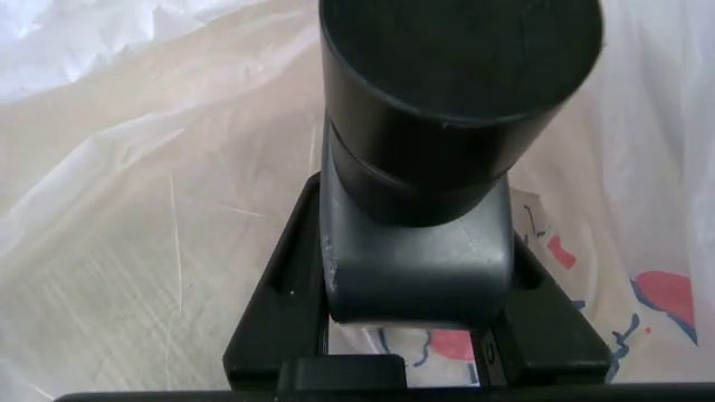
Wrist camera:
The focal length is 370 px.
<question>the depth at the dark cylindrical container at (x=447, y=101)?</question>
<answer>4.3 centimeters</answer>
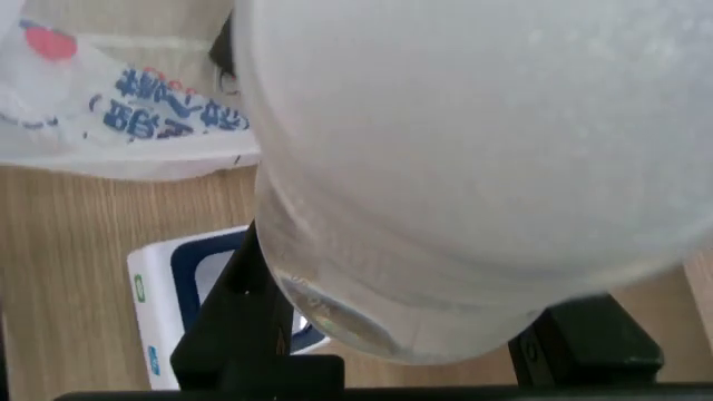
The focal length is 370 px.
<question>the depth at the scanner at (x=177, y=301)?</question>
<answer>22.0 centimeters</answer>
